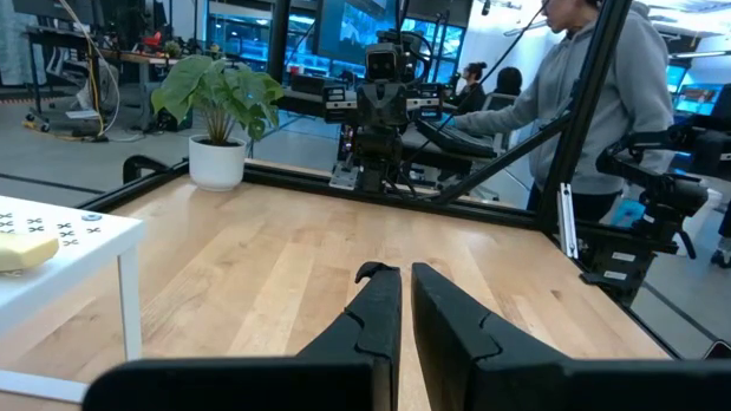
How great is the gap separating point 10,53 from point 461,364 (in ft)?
20.847

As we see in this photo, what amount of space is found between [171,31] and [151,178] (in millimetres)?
4898

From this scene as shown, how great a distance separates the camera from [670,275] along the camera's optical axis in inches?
113.50

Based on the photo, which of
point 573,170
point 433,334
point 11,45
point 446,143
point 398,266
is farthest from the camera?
point 11,45

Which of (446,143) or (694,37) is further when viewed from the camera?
(694,37)

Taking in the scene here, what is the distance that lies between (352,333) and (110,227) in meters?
0.201

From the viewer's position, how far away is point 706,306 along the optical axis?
2469 mm

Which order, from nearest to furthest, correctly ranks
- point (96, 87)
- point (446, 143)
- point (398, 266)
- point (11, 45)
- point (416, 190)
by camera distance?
point (398, 266) → point (416, 190) → point (446, 143) → point (96, 87) → point (11, 45)

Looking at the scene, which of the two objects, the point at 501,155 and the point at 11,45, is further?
the point at 11,45

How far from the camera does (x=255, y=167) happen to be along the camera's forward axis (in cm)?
79.9

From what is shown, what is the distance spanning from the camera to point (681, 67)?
4.429 m

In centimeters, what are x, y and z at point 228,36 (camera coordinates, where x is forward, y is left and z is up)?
(470.7, 168.5, 208.5)

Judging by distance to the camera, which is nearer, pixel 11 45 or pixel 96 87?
pixel 96 87

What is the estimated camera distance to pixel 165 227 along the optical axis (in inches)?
20.38

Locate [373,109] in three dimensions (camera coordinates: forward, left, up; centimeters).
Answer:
(55.3, -1.2, 13.9)

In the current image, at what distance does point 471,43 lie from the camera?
460.8 centimetres

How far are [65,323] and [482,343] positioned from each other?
38.7 cm

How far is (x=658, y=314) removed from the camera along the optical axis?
2.286 meters

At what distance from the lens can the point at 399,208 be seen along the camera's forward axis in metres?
0.758

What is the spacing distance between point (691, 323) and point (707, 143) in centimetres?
210.2

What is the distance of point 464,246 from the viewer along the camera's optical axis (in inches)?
24.99

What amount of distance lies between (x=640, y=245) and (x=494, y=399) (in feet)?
2.948

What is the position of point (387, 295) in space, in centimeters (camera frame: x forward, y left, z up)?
(8.3, -0.5, -2.0)
